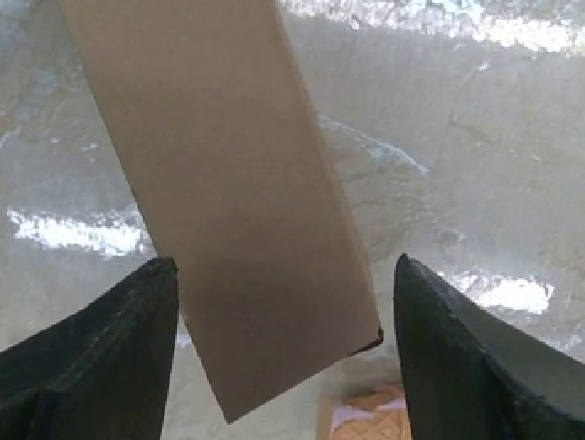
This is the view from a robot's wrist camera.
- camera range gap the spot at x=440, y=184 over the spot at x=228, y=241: 0.09 m
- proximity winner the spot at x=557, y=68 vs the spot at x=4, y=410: The spot at x=4, y=410
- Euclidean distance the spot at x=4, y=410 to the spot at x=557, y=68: 0.25 m
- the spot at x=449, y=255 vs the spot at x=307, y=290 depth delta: 0.09 m
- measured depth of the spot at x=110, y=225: 0.28 m
